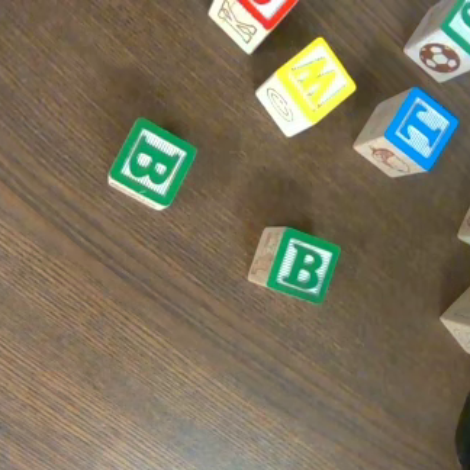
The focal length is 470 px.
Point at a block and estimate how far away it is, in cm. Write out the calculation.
Location: (309, 86)
Edges: (272, 116), (339, 63)
Span in pixels = sqrt((339 - 272)**2 + (116 - 63)**2) = 85 px
Real span ~ 3.9 cm
Distance = focal length * real span / span in pixels = 470 * 3.9 / 85 = 21.6 cm
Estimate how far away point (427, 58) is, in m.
0.25
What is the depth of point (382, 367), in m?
0.26
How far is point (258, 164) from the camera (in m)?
0.25
